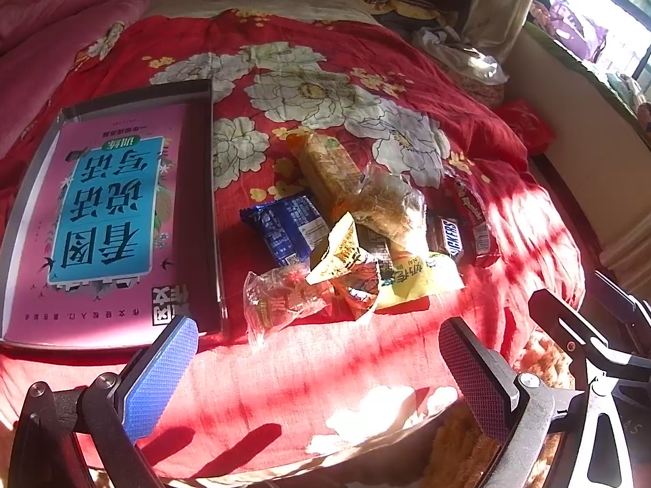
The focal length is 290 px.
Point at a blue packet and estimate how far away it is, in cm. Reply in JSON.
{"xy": [287, 227], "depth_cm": 22.0}
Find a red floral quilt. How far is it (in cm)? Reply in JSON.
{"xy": [327, 68], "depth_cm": 41.1}
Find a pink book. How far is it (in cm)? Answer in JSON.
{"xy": [106, 218], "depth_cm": 21.2}
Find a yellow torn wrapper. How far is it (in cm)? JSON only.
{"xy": [344, 248], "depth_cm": 14.9}
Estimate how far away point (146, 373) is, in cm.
6.9
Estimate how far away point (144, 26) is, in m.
0.434
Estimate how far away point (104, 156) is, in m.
0.247
